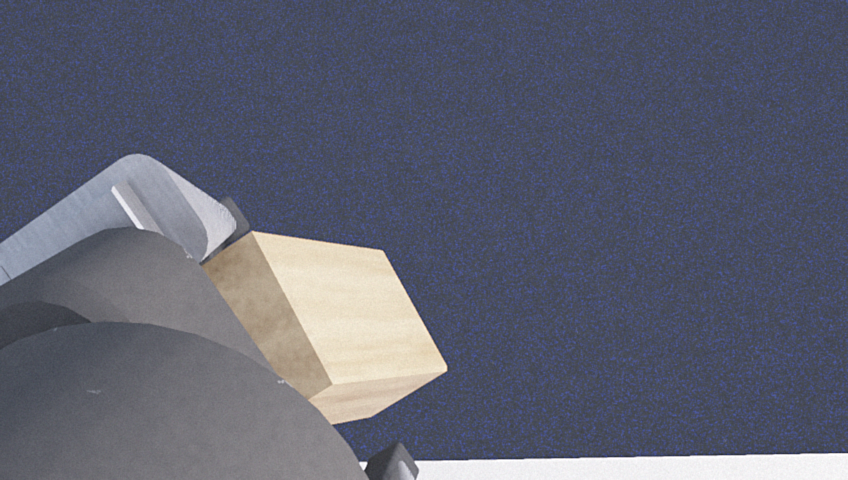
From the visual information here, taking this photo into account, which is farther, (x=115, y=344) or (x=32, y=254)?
(x=32, y=254)

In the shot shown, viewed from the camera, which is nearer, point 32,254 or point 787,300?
point 32,254

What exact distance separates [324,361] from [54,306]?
0.253 feet

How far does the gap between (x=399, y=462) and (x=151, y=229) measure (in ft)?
0.272

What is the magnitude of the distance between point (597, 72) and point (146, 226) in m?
1.844

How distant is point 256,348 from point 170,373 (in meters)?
0.050

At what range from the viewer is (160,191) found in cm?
20.6

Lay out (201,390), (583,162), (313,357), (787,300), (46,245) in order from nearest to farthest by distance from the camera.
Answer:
1. (201,390)
2. (46,245)
3. (313,357)
4. (787,300)
5. (583,162)

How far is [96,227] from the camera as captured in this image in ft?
0.664

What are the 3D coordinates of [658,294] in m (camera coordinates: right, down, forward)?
(0.313, 0.073, 1.741)

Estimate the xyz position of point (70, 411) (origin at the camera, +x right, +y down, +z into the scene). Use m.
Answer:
(-0.036, 0.018, 0.134)

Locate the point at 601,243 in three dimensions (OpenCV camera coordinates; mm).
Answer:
(244, 5, 1795)

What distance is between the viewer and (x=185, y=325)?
18.3 centimetres

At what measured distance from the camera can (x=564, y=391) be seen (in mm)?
1647

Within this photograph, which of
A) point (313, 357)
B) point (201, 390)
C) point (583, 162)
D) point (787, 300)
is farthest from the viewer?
point (583, 162)

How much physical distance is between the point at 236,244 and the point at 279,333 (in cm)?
1.9

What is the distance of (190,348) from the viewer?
158mm

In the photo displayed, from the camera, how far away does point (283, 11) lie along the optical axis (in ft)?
6.851

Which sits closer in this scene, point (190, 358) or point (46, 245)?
point (190, 358)

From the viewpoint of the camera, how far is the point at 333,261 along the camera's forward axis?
0.272m

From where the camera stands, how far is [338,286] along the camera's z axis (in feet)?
0.872

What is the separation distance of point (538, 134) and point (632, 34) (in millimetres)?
268

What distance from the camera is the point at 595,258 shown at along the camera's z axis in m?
1.779
